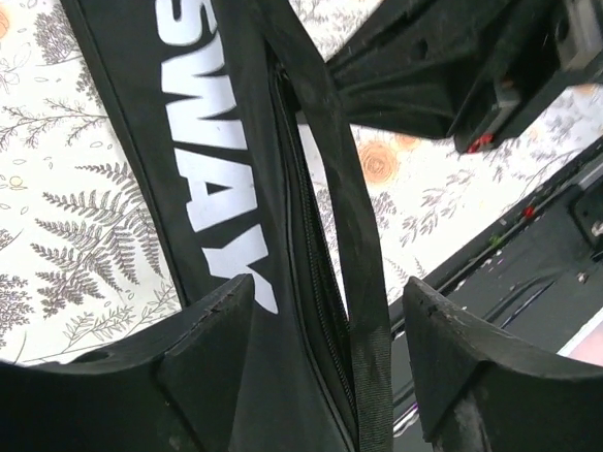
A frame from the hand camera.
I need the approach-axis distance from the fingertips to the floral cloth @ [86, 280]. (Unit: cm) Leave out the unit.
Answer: 7.9
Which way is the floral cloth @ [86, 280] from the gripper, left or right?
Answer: left
